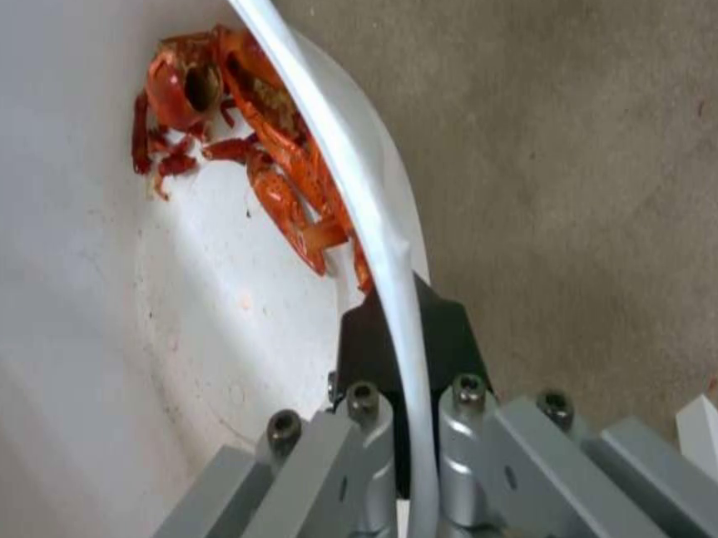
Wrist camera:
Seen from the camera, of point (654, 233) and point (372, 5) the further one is point (372, 5).
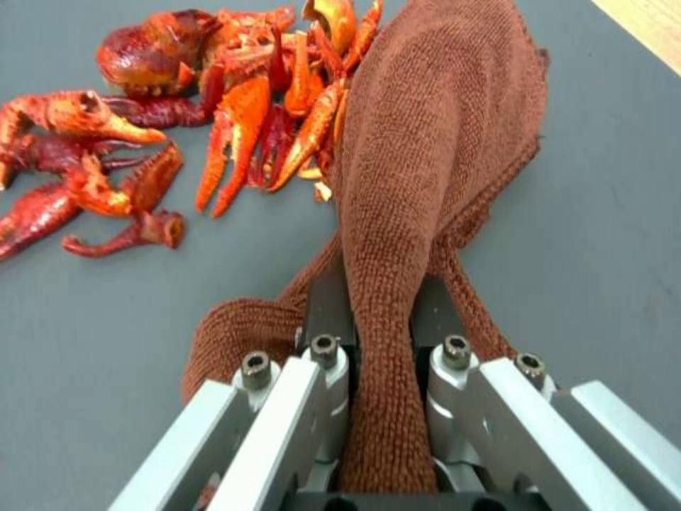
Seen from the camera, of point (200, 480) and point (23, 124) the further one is point (23, 124).
